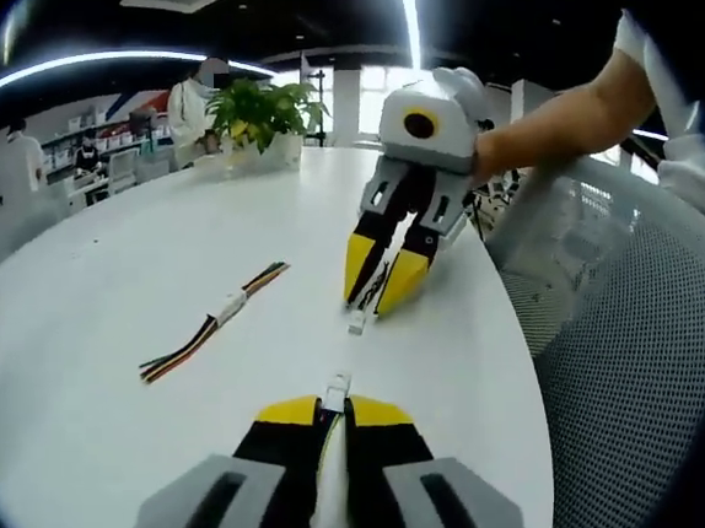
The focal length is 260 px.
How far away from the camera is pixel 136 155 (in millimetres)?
1943

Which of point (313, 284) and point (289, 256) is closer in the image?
point (313, 284)

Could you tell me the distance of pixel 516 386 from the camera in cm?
12.5

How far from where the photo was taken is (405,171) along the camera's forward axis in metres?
0.207

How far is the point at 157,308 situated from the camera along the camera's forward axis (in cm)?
16.8

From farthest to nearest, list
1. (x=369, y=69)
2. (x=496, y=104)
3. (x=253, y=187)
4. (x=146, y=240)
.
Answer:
1. (x=369, y=69)
2. (x=496, y=104)
3. (x=253, y=187)
4. (x=146, y=240)

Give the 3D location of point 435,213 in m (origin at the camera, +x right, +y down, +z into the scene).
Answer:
(0.063, -0.039, 0.188)

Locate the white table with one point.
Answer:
(106, 278)

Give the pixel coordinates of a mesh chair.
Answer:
[634,340]

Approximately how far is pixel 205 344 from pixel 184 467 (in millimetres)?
85

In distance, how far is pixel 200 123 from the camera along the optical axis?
114.8cm

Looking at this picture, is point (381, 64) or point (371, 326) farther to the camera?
point (381, 64)

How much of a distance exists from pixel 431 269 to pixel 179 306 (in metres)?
0.231

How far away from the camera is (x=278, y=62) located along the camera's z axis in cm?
409.3

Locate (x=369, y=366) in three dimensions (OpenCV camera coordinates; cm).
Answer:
(1.0, 5.9, 14.2)

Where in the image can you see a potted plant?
(259,107)

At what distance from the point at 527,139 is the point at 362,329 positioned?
29.1 cm

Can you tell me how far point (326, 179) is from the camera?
2.044ft

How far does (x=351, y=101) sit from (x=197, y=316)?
18.023 ft

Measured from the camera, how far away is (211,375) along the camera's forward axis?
0.124 m
